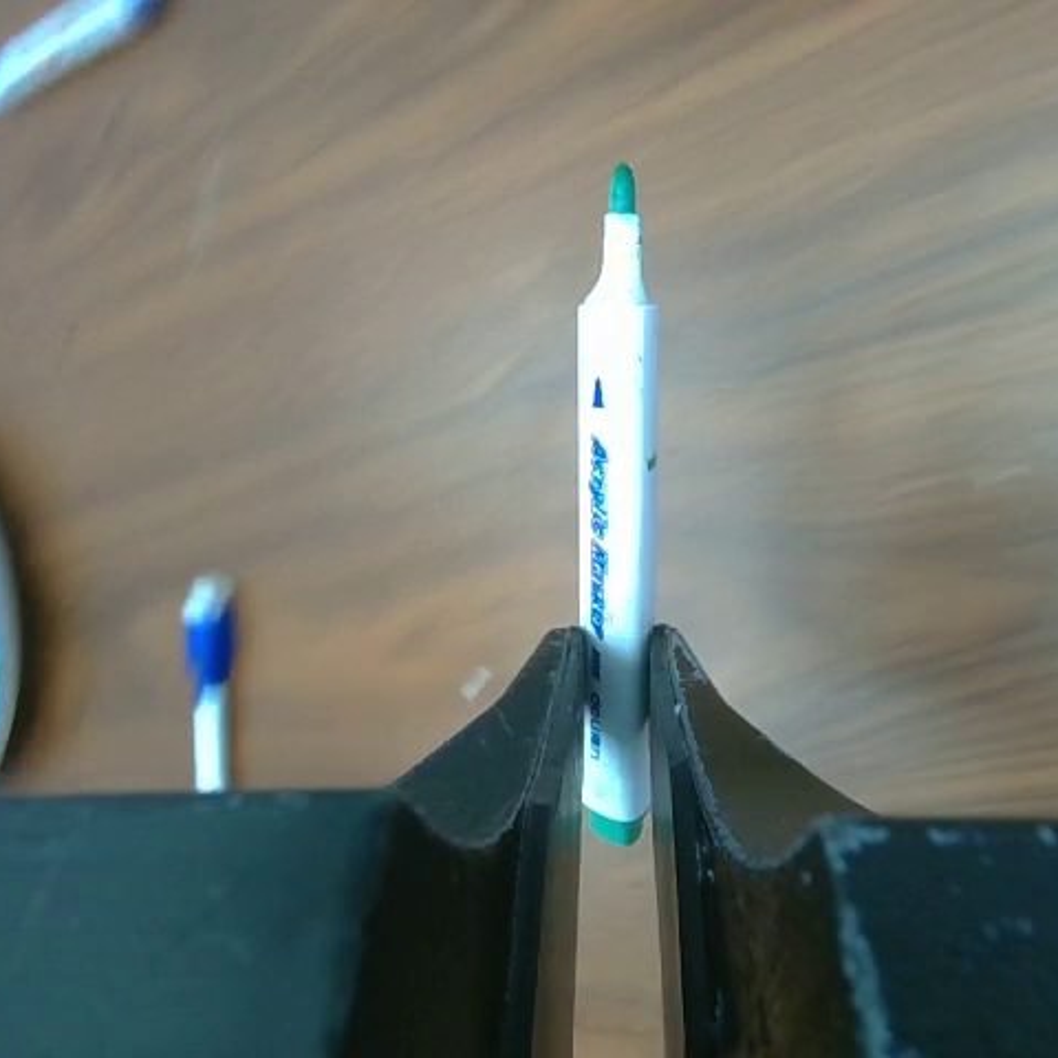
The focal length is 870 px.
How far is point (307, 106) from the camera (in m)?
0.28
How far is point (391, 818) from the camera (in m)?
0.04
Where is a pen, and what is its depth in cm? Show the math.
Position in the image: (616, 314)
Edge pixels: (580, 504), (653, 504)
Size in pixels = 653 − 580 = 73 px
Actual size ≈ 1.1 cm
Distance = focal length × actual size / size in pixels = 870 × 1.1 / 73 = 13.1 cm
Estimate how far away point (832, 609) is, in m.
0.22
